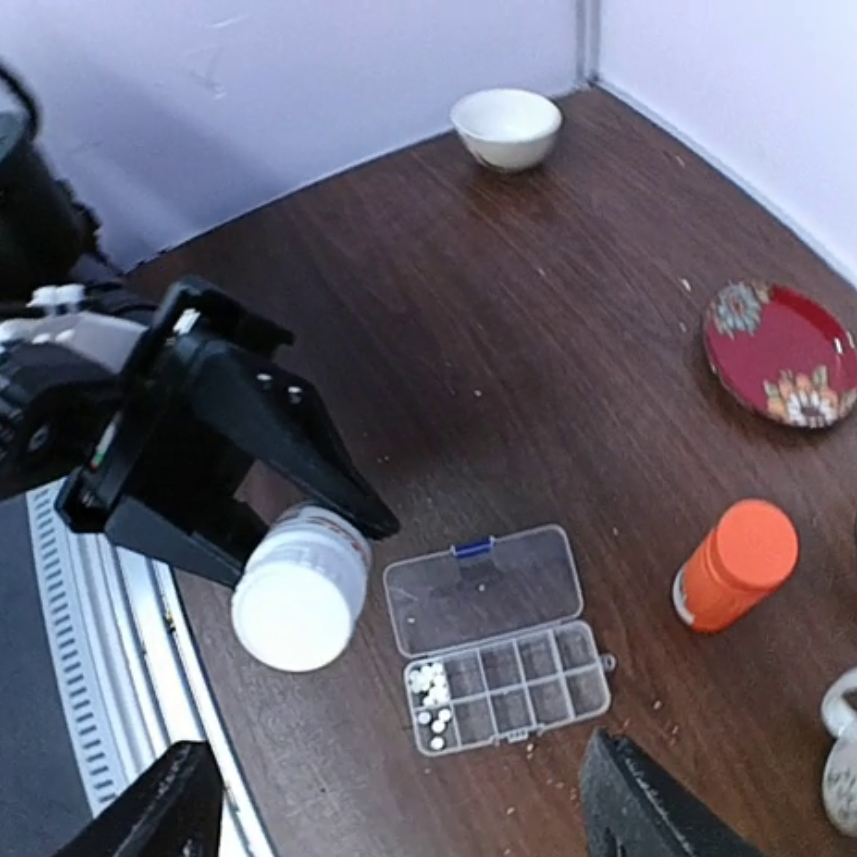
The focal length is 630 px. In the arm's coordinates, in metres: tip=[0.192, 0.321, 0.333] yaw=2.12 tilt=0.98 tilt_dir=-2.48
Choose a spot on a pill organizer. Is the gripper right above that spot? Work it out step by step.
Pill organizer: pixel (485, 611)
Going straight down, the gripper lands at: (485, 785)
Gap right in the picture ≈ 0.005 m
Gap up in the picture ≈ 0.120 m
Picture right, in the arm's axes = (cos(yaw), sin(yaw)) = (cos(2.12), sin(2.12)) = (-0.522, 0.853)
Picture up, in the arm's axes = (-sin(yaw), cos(yaw)) = (-0.853, -0.522)
Move = gap right × picture right + gap up × picture up = 0.005 × (-0.522, 0.853) + 0.120 × (-0.853, -0.522) = (-0.105, -0.058) m
Goal = tip + move = (0.192, 0.321) + (-0.105, -0.058) = (0.087, 0.263) m
Distance to move = √((-0.105)² + (-0.058)²) = 0.120 m
Lined up (within 0.02 m)? 0.120 ≥ 0.02, so no
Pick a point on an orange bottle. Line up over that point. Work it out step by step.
Orange bottle: pixel (745, 556)
Going straight down, the gripper lands at: (485, 785)
Gap right in the picture ≈ 0.157 m
Gap up in the picture ≈ 0.104 m
Picture right, in the arm's axes = (cos(yaw), sin(yaw)) = (cos(2.12), sin(2.12)) = (-0.522, 0.853)
Picture up, in the arm's axes = (-sin(yaw), cos(yaw)) = (-0.853, -0.522)
Move = gap right × picture right + gap up × picture up = 0.157 × (-0.522, 0.853) + 0.104 × (-0.853, -0.522) = (-0.171, 0.080) m
Goal = tip + move = (0.192, 0.321) + (-0.171, 0.080) = (0.021, 0.401) m
Distance to move = √((-0.171)² + 0.080²) = 0.189 m
Already lined up (within 0.02 m)? 0.189 ≥ 0.02, so no
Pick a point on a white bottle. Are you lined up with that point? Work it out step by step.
White bottle: pixel (297, 606)
Going straight down, the gripper lands at: (485, 785)
Gap right in the picture ≈ -0.029 m
Gap up in the picture ≈ 0.040 m
Picture right, in the arm's axes = (cos(yaw), sin(yaw)) = (cos(2.12), sin(2.12)) = (-0.522, 0.853)
Picture up, in the arm's axes = (-sin(yaw), cos(yaw)) = (-0.853, -0.522)
Move = gap right × picture right + gap up × picture up = -0.029 × (-0.522, 0.853) + 0.040 × (-0.853, -0.522) = (-0.019, -0.046) m
Goal = tip + move = (0.192, 0.321) + (-0.019, -0.046) = (0.173, 0.275) m
Distance to move = √((-0.019)² + (-0.046)²) = 0.050 m
Lined up (within 0.02 m)? 0.050 ≥ 0.02, so no
